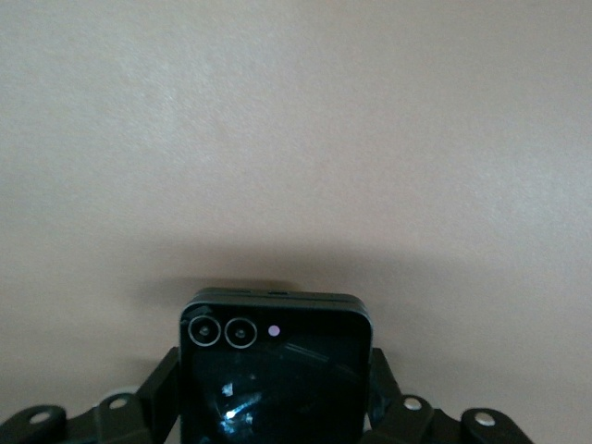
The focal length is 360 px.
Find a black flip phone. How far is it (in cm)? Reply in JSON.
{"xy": [274, 361], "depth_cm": 12.8}
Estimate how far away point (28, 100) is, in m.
0.14
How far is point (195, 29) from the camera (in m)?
0.15
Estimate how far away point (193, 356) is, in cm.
12.8
